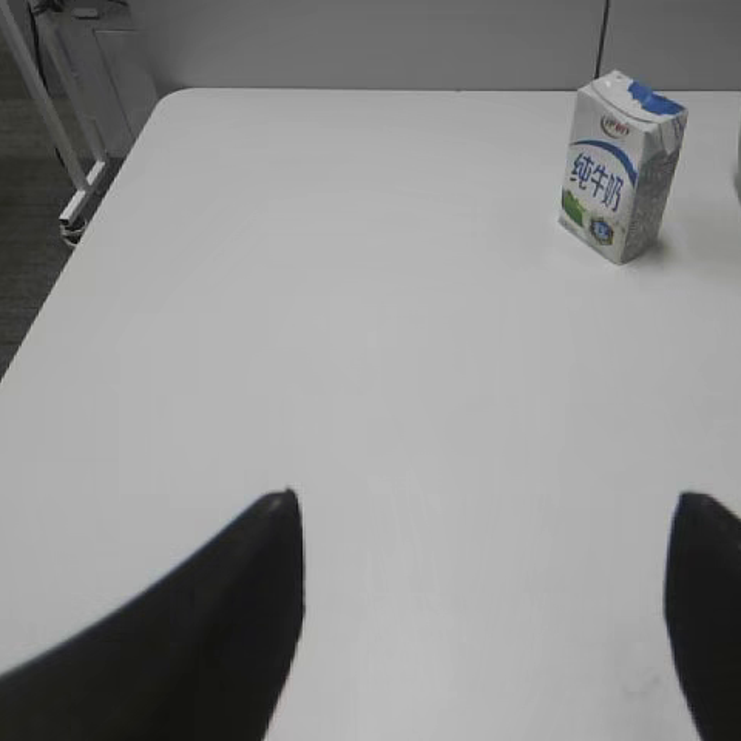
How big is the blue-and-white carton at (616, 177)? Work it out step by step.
Actual size ≈ 11.2 cm
Opposite edges: (601, 253), (637, 81)
Size in pixels = √((637 - 601)² + (253 - 81)²) = 176 px
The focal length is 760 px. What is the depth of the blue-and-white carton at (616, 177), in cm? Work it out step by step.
Distance = focal length · actual size / size in pixels = 760 · 11.2 / 176 = 48.4 cm
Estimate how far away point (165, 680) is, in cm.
7.2
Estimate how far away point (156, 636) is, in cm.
7.8
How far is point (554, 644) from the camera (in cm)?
34.6
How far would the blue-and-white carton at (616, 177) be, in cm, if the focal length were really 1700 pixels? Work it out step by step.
Distance = focal length · actual size / size in pixels = 1700 · 11.2 / 176 = 108.2 cm
